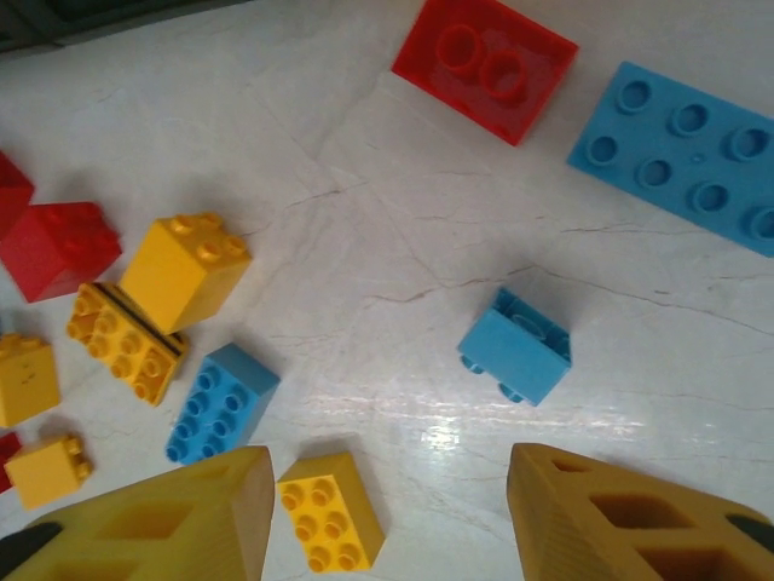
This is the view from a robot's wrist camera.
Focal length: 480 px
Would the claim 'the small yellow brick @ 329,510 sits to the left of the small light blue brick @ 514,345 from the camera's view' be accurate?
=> yes
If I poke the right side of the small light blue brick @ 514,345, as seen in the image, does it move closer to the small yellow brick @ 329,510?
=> yes
